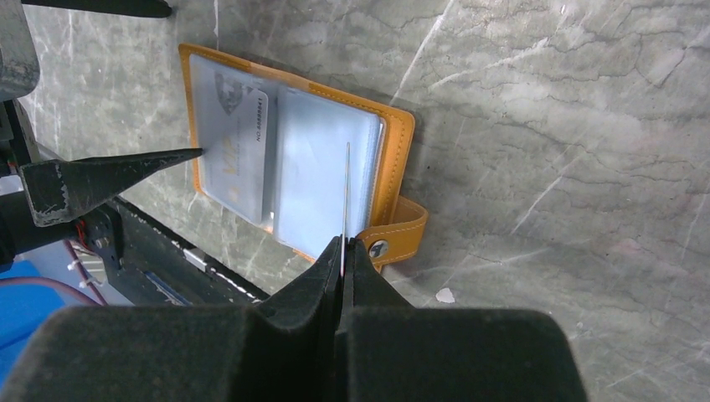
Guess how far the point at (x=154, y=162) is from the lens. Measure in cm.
19.3
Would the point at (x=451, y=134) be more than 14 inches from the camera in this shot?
no
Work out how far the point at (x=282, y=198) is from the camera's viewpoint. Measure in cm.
20.8
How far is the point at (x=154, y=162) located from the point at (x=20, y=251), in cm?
29.7
